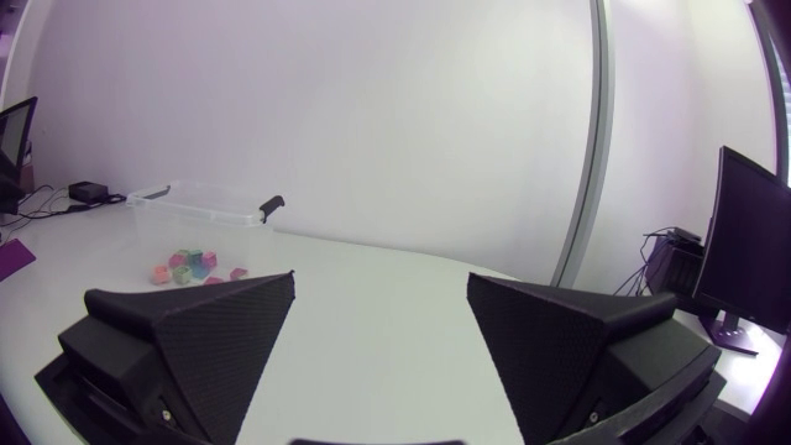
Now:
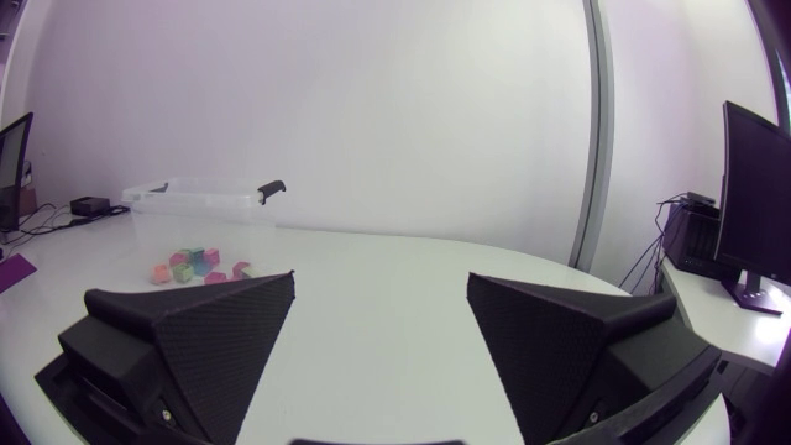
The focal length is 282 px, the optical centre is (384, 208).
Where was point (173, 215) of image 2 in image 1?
[177, 224]
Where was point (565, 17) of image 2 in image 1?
[572, 44]
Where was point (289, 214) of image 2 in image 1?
[287, 220]
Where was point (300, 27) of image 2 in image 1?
[308, 35]
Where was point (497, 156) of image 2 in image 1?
[490, 177]
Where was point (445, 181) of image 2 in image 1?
[437, 198]
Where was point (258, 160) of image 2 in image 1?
[258, 163]
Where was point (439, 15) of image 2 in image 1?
[446, 34]
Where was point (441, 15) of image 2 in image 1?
[449, 34]
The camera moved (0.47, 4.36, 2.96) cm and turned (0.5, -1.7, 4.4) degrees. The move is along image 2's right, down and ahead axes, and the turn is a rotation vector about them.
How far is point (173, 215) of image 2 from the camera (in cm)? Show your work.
Same point in image 1: (177, 224)
Lens distortion: too large to triangulate
Depth by eye ~ 34.7 cm
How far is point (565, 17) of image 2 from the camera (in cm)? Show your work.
Same point in image 1: (572, 44)
Lens distortion: too large to triangulate
Depth by eye ~ 66.1 cm
